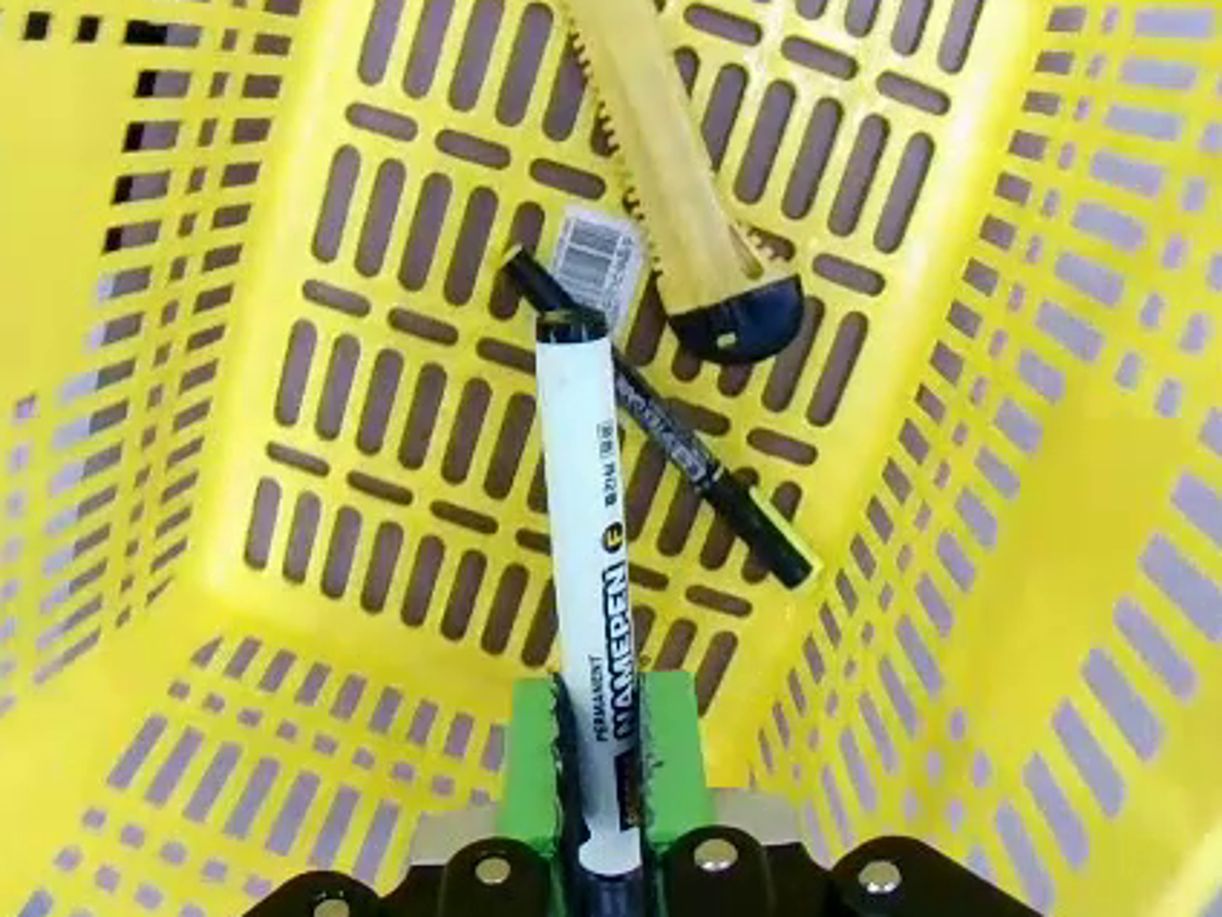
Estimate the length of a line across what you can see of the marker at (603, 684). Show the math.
Physical span ≈ 1.0 cm
Opposite edges: (562, 687), (639, 682)
Apparent span = √((639 − 562)² + (687 − 682)²) = 77 px
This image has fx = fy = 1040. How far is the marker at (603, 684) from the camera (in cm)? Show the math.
Depth = focal length × physical span / apparent span = 1040 × 1.0 / 77 = 13.5 cm
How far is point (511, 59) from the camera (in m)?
0.274
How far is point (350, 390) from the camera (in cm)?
31.1
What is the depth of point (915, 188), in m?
0.271
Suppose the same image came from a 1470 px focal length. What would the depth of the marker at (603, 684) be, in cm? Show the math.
Depth = focal length × physical span / apparent span = 1470 × 1.0 / 77 = 19.1 cm
